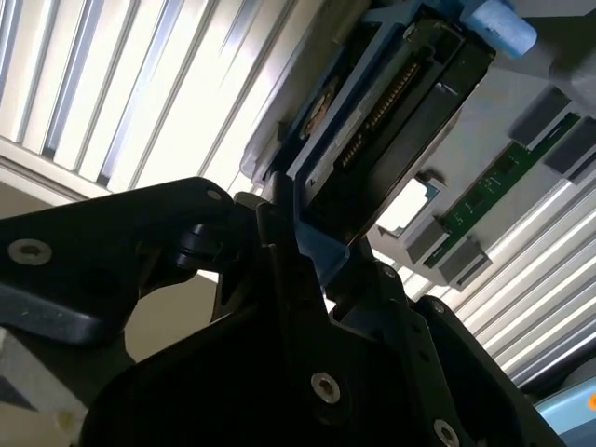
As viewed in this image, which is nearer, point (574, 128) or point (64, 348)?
point (64, 348)

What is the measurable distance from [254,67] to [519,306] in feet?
1.028

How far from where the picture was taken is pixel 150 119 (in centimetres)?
25.1

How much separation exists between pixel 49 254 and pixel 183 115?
7.92 inches

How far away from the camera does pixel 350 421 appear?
0.061 m

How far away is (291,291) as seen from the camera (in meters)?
0.081

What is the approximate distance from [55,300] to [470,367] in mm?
95

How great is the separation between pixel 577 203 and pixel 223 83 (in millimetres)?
283

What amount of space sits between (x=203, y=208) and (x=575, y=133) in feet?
0.873

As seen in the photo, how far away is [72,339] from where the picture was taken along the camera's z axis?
0.205ft

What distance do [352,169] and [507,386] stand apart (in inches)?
2.89

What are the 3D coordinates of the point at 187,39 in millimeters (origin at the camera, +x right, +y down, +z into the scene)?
(-68, -114, 227)

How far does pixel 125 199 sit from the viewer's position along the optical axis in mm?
89

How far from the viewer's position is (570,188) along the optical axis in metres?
0.280

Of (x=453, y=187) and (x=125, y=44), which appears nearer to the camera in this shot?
(x=125, y=44)

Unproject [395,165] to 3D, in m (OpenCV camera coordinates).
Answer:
(0.031, -0.018, 0.117)

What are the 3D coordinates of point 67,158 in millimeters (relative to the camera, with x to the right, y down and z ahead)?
(-167, -47, 265)

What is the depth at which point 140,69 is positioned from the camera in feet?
0.772

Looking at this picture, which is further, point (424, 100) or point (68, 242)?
point (424, 100)

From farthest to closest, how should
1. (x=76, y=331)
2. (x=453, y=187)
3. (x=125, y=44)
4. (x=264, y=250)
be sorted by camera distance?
(x=453, y=187), (x=125, y=44), (x=264, y=250), (x=76, y=331)

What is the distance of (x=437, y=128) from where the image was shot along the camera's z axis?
0.112 metres

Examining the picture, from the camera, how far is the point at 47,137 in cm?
25.8

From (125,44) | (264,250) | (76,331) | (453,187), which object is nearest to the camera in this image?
(76,331)
